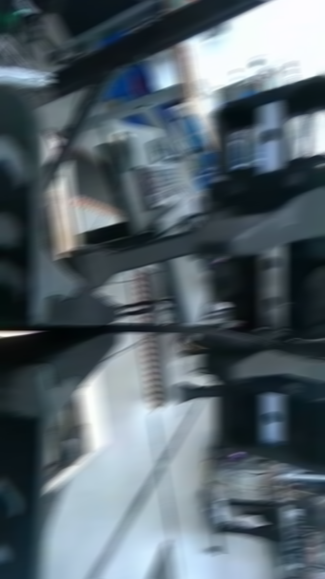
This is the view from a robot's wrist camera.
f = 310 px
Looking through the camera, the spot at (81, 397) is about 28 inches away.
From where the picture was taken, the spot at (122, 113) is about 83 inches away.
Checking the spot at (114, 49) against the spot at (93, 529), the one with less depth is the spot at (114, 49).
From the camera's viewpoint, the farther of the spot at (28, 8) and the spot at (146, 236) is the spot at (146, 236).
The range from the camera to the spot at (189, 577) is 132 inches.
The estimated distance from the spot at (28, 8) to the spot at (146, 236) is 25 inches.
